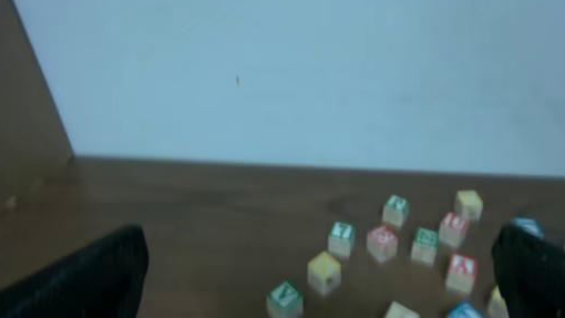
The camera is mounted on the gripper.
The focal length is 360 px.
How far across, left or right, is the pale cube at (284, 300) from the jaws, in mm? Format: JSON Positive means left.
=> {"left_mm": 37}
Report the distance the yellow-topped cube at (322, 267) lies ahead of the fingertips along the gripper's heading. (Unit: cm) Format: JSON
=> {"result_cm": 24.3}
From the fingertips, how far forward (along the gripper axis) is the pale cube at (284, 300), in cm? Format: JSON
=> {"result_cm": 19.8}
